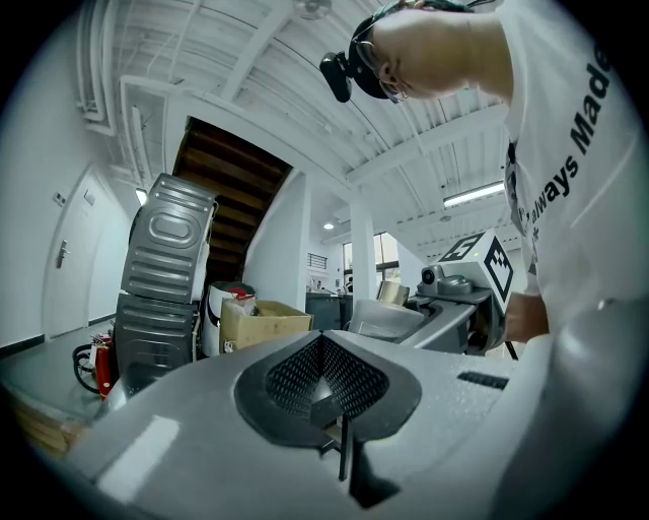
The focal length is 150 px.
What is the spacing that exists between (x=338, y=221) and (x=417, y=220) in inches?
72.51

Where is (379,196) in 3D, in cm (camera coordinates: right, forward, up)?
(93.7, 240.4, 107.3)

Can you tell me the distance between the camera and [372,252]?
6.497ft

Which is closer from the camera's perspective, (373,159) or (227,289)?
(227,289)

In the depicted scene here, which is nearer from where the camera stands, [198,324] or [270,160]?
[198,324]

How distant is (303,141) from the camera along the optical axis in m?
1.380

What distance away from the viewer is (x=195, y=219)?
2.846 feet

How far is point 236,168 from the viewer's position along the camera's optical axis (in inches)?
58.47

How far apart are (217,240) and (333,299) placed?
1.873m

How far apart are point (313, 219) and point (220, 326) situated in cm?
303.1

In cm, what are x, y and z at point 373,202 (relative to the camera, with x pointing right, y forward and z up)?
(87.4, 255.6, 101.6)

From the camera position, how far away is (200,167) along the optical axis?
126.1cm

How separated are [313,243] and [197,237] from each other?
3503mm

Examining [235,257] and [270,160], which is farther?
[235,257]

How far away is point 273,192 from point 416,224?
2905 mm

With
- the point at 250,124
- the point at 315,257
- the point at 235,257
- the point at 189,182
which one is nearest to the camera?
the point at 189,182

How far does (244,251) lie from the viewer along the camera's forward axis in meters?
2.304

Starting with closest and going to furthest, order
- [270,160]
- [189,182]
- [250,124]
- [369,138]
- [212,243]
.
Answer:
[189,182]
[250,124]
[369,138]
[270,160]
[212,243]

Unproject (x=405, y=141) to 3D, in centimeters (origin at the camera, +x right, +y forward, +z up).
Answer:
(91.7, 136.8, 134.5)

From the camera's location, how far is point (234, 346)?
739 millimetres

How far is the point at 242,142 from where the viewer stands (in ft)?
4.389

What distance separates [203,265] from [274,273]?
2.732ft

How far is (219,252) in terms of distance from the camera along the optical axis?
2174mm
